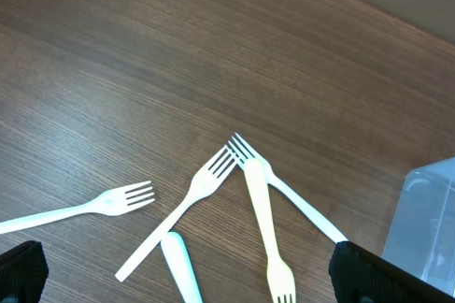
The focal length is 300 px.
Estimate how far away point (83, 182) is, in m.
0.314
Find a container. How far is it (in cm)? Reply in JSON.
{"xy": [436, 247], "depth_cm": 26.1}
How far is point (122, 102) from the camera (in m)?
0.344
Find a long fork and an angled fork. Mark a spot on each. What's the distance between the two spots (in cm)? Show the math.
Long fork: pixel (214, 171), depth ≈ 32.8 cm
Angled fork: pixel (119, 200), depth ≈ 30.9 cm
Gap in the image plane ≈ 10.2 cm
Depth gap = 32.8 − 30.9 = 1.9 cm
Straight-line distance = √(gap in the image plane² + depth gap²) = √(10.2² + 1.9²) = 10.4 cm
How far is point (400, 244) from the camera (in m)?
0.308
